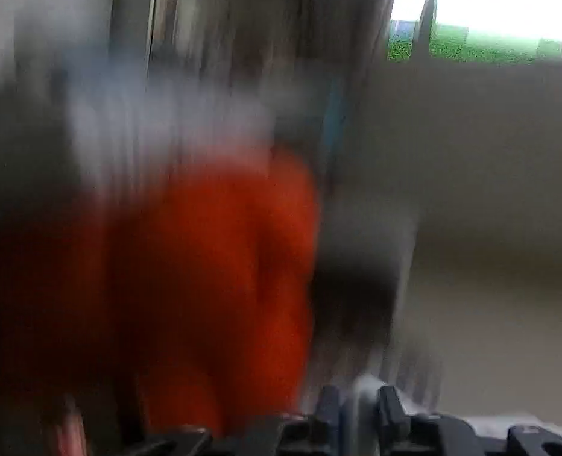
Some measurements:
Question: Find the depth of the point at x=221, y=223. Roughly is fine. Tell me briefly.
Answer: 40 cm from the camera.

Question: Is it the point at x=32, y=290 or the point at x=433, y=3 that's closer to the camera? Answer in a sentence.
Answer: It's the point at x=32, y=290.

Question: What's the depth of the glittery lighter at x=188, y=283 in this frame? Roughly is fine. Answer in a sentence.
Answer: I can't spot any glittery lighter.

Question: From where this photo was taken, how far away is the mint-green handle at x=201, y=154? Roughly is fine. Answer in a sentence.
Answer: I can't answer that: there isn't a mint-green handle in the photo.

